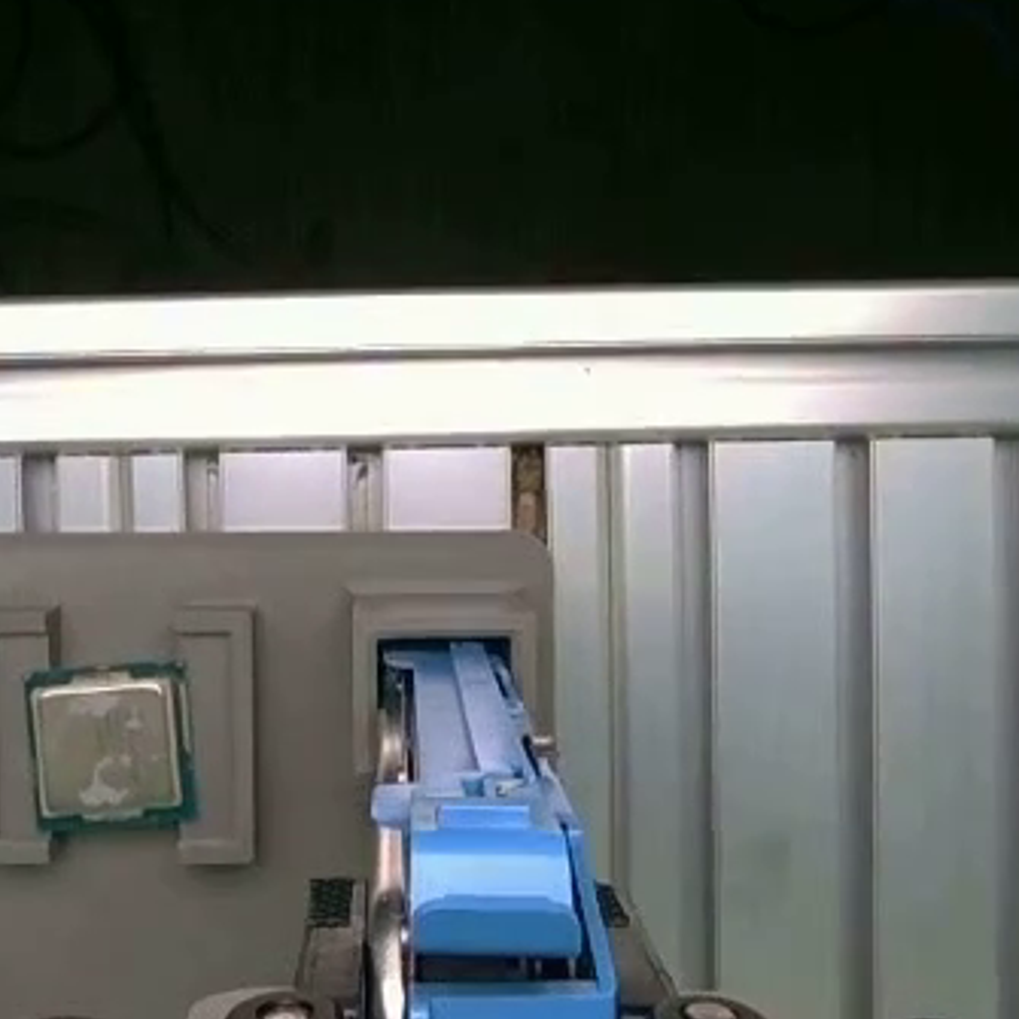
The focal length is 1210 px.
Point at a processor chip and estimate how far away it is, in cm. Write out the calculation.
Position in the image: (107, 728)
Opposite edges: (103, 666), (115, 821)
Size in the image = sqrt((115 - 103)^2 + (821 - 666)^2) = 155 px
Real size: about 3.6 cm
Depth = focal length * real size / size in the image = 1210 * 3.6 / 155 = 28.1 cm
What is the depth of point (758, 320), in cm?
29.4
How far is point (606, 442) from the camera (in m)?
0.29
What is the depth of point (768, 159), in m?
1.13
